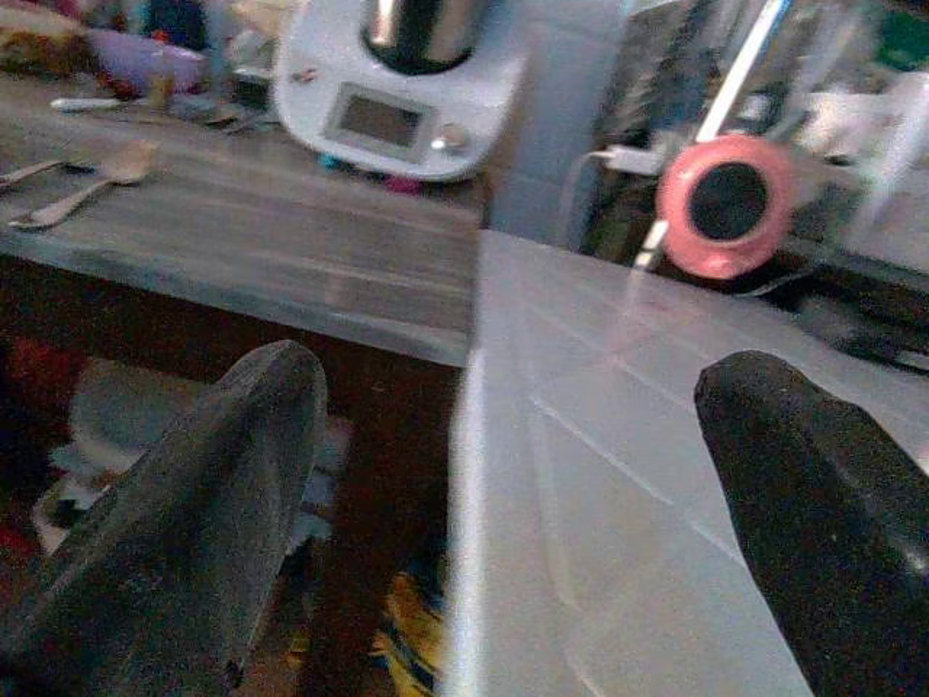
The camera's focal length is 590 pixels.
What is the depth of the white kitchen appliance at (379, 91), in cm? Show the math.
True size ≈ 29.3 cm
Opposite edges: (270, 91), (518, 91)
Size in the image = 518 - 270 = 248 px
Depth = focal length * true size / size in the image = 590 * 29.3 / 248 = 69.7 cm
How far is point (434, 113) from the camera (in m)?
0.696
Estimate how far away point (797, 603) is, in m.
0.075
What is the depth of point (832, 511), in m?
0.067
